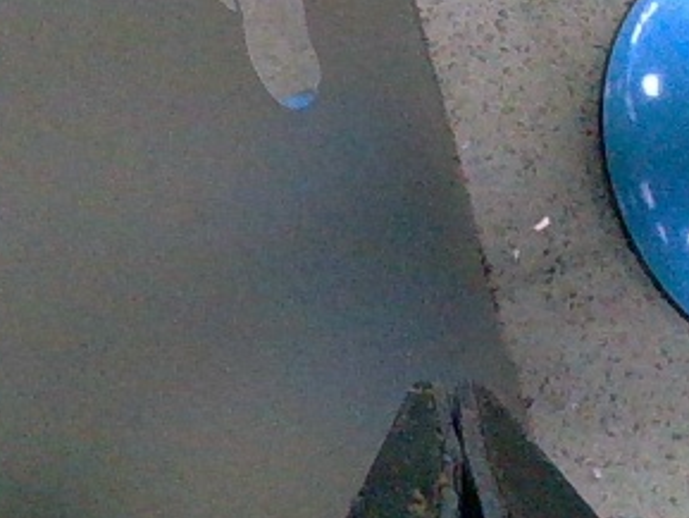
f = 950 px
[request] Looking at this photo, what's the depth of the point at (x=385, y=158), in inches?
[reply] 9.7
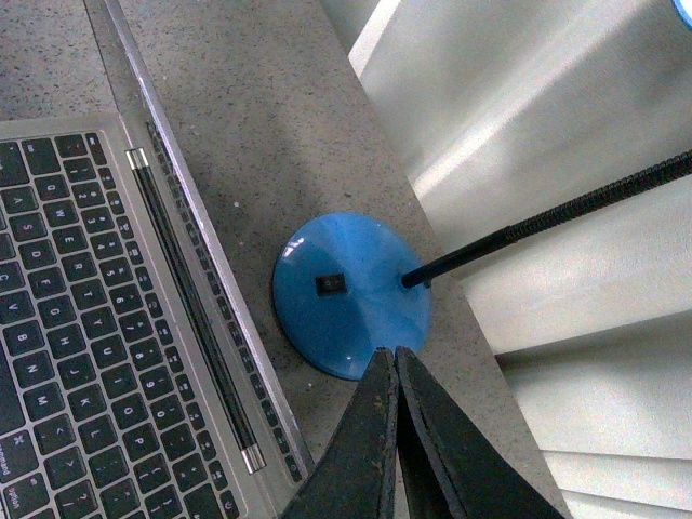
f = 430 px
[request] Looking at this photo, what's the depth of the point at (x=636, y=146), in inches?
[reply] 11.1
